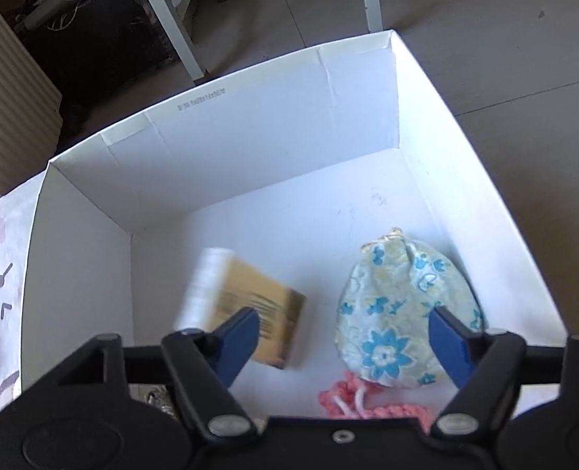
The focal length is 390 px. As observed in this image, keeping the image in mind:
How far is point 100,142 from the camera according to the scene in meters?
0.247

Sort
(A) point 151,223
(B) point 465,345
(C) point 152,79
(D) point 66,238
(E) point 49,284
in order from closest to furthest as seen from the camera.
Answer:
(B) point 465,345, (E) point 49,284, (D) point 66,238, (A) point 151,223, (C) point 152,79

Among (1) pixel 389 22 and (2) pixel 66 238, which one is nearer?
(2) pixel 66 238

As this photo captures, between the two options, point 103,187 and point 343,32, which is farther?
point 343,32

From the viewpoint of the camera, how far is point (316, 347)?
254mm

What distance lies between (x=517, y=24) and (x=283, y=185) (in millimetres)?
610

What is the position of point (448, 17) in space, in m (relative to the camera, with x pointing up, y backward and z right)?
(0.419, -0.615, 0.292)

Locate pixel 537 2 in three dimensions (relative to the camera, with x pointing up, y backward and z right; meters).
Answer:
(0.488, -0.582, 0.501)

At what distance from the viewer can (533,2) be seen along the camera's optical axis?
584 millimetres

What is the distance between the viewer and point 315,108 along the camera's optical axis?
0.262 metres

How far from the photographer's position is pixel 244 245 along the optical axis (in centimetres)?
30.4

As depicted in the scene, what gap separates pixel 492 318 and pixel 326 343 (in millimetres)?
109

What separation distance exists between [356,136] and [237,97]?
0.100 meters

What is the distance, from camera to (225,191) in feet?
1.043

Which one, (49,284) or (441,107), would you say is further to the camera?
(49,284)

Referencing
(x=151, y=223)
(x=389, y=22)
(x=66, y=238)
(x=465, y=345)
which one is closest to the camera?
(x=465, y=345)

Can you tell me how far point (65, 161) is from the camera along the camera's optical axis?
249 millimetres

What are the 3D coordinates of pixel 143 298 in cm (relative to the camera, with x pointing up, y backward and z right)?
(-5.3, -30.9, -12.3)

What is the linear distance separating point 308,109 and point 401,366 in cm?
17.9

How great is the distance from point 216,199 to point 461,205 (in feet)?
0.661

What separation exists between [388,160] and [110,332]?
257 mm

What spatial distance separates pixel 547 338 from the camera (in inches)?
5.01

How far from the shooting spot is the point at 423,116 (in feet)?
0.705
